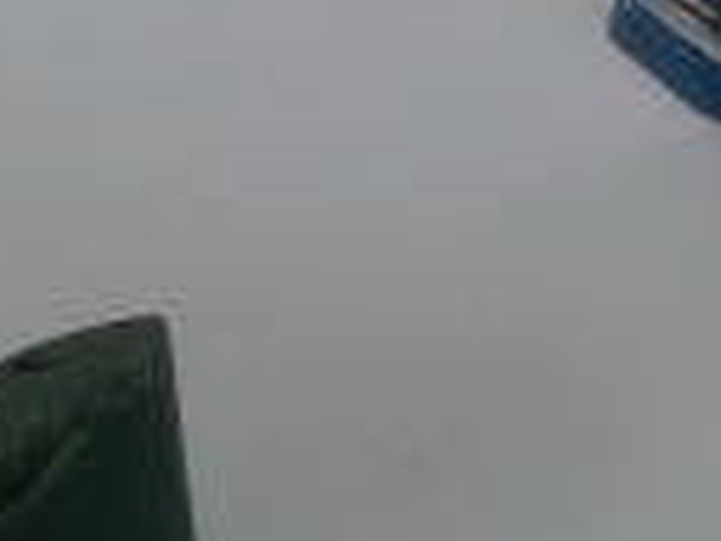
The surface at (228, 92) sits 277 mm from the camera.
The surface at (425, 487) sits 191 mm from the camera.
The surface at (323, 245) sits 236 mm from the camera.
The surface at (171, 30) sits 299 mm from the camera.
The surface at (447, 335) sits 215 mm from the camera.
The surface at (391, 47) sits 287 mm from the camera.
